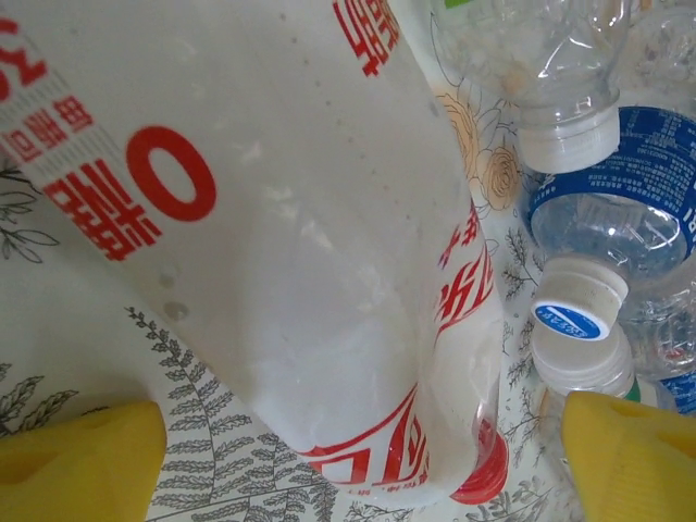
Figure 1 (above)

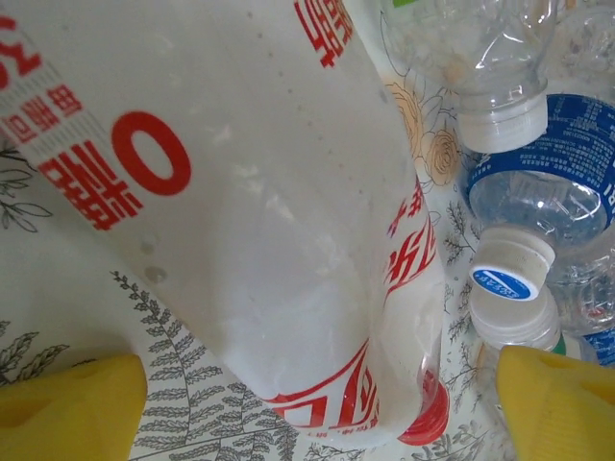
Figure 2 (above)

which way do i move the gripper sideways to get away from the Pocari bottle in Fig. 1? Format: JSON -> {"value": "left"}
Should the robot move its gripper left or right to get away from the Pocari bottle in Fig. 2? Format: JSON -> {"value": "left"}
